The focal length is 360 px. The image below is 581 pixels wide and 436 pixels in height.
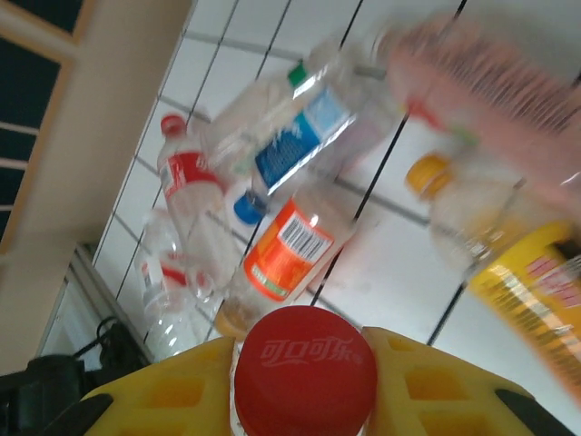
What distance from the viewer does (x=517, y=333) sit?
0.623ft

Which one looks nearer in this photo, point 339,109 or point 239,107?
point 339,109

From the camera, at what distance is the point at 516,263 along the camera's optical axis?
0.180m

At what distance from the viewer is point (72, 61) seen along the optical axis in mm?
525

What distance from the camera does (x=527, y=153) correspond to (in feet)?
0.610

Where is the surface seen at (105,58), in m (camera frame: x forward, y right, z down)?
(0.549, -0.285, -0.252)

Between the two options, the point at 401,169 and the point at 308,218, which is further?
the point at 401,169

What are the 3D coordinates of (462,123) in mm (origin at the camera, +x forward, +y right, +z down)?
(212, 102, -58)

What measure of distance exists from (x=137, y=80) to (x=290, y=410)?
2.102 ft

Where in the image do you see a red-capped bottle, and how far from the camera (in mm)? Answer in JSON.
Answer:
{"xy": [304, 356], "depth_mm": 74}

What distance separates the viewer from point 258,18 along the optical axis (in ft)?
1.422

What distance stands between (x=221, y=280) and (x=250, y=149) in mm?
151

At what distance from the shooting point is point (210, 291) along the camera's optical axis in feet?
1.294

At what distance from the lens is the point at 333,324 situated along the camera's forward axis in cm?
8.1

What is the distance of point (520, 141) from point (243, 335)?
25.3cm

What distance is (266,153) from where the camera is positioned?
0.310 metres

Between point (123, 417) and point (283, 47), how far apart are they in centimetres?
41.0

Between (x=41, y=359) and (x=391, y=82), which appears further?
(x=41, y=359)
